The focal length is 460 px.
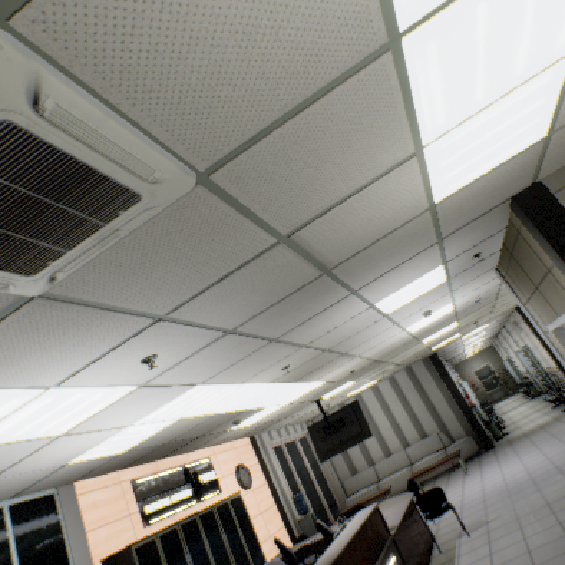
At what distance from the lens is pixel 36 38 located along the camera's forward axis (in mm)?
1197

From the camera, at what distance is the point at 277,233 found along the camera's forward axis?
9.36ft

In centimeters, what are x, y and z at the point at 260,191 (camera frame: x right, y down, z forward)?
(-11, -47, 233)

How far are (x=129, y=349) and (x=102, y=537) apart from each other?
4.87 meters

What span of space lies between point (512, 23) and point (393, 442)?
50.3ft

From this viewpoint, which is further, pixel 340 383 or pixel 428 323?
pixel 340 383

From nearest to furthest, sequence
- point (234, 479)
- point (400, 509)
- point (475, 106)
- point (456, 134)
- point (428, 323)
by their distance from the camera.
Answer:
point (475, 106), point (456, 134), point (400, 509), point (428, 323), point (234, 479)

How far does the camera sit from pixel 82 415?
4.27 metres

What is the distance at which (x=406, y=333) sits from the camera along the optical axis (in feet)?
29.4

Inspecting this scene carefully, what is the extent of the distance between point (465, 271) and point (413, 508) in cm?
464

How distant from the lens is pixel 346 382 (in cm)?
1146

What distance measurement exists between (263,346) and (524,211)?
9.66 feet

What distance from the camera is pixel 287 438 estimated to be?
14181 mm

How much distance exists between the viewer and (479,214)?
14.3 feet

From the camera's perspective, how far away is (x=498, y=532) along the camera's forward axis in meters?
7.11

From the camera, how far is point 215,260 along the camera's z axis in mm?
2777

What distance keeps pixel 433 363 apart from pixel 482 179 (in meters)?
13.0

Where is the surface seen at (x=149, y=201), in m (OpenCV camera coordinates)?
(-0.56, -0.35, 1.92)

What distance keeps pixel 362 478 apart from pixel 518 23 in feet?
51.4

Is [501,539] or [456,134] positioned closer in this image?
[456,134]

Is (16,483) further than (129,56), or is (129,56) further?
(16,483)

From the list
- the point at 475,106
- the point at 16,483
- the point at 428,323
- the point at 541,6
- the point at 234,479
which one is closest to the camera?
the point at 541,6

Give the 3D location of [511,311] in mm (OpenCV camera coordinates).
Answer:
(7823, 957, 15661)
